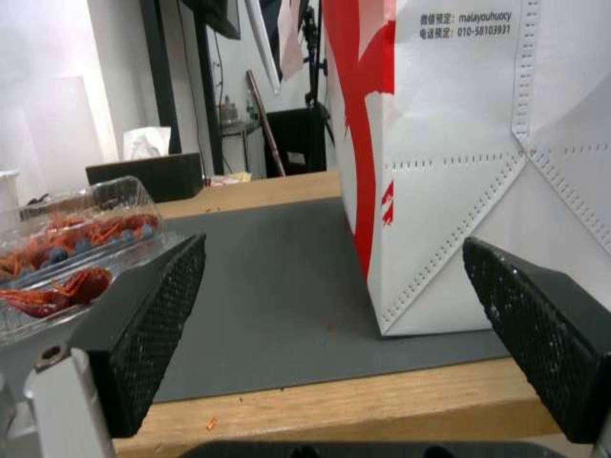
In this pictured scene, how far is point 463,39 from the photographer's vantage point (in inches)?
7.00

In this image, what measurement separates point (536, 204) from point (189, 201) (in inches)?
25.36

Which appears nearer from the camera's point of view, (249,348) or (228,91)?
(249,348)

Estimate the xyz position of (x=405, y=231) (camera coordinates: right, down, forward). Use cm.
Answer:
(6.7, 0.1, 20.7)

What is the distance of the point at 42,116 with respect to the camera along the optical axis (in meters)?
0.744

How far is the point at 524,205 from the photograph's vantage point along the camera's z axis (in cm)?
19.6

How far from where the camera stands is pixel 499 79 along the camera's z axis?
0.181 m

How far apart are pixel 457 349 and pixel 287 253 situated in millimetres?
223

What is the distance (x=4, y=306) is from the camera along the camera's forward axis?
0.317 m

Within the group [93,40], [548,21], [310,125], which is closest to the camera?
[548,21]

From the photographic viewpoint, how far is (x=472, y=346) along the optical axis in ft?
0.699

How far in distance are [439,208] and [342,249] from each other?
18.7 centimetres

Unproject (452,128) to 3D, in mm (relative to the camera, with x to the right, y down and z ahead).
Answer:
(91, -47, 191)

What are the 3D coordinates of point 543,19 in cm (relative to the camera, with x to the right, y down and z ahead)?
(13.3, -8.8, 17.1)

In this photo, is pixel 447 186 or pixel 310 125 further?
pixel 310 125

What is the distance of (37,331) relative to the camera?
291mm

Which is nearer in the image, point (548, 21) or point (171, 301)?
point (171, 301)

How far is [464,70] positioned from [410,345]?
0.462ft

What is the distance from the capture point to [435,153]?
0.195 meters

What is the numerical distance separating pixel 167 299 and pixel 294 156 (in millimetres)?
2699

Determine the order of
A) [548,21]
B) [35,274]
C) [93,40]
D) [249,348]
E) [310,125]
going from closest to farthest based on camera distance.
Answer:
[548,21] → [249,348] → [35,274] → [93,40] → [310,125]

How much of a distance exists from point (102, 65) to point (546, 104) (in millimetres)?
909

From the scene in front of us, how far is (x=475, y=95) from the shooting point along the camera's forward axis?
185 millimetres
